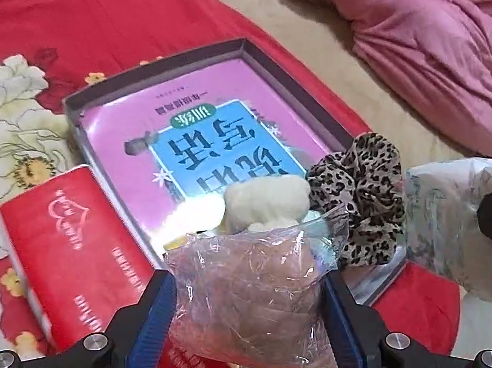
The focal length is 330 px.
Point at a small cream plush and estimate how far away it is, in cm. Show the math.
Position in the image: (265, 203)
Edge pixels: (225, 206), (309, 199)
Size in the image = √((309 − 225)² + (206 − 199)²) = 84 px
Physical size ≈ 6.0 cm
Depth = focal length × physical size / size in the image = 330 × 6.0 / 84 = 23.6 cm
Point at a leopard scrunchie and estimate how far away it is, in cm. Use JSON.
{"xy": [358, 206], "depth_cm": 25.1}
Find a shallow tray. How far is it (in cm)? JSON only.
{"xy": [160, 67], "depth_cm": 32.7}
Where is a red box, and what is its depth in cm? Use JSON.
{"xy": [106, 281], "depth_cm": 15.5}
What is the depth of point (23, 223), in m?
0.155
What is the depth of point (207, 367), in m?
0.148
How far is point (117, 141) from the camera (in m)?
0.293
